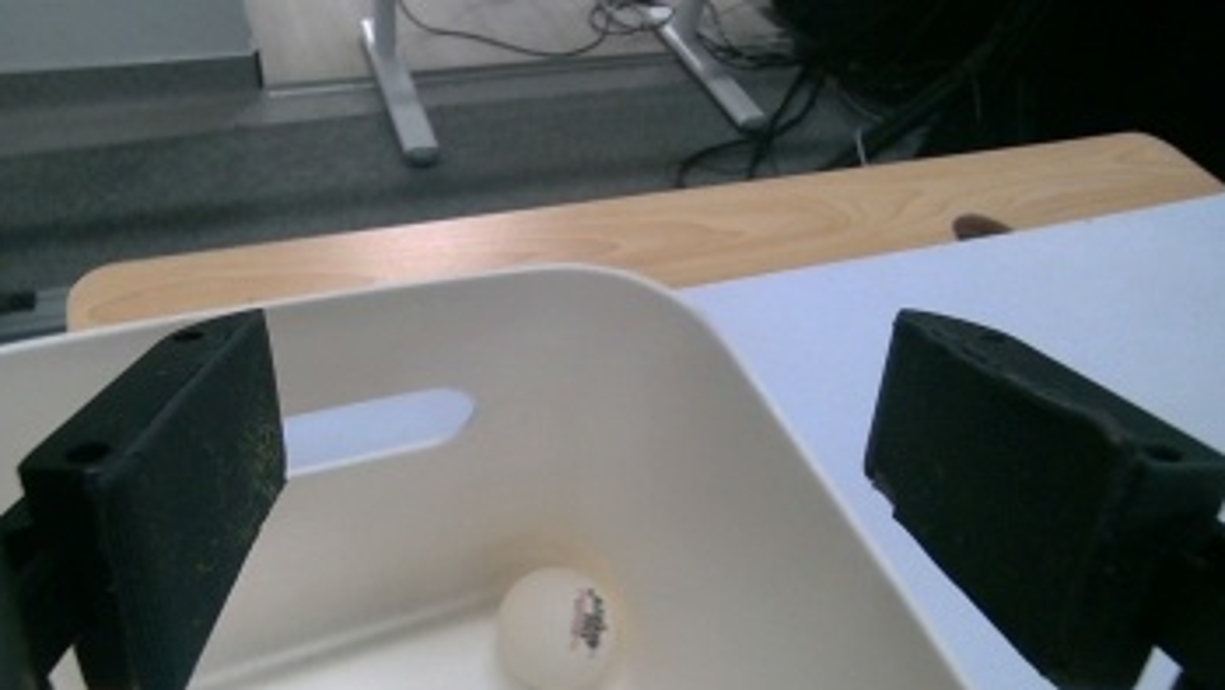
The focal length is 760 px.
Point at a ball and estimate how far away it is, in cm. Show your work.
Pixel: (561, 635)
Edges: (498, 635), (614, 635)
Size in the image = 614 - 498 = 116 px
True size ≈ 4.1 cm
Distance = focal length * true size / size in the image = 760 * 4.1 / 116 = 26.9 cm
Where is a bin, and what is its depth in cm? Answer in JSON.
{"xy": [764, 579], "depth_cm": 17.6}
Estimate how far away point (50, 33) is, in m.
1.480
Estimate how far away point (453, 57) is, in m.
1.851
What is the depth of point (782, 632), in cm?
17.4
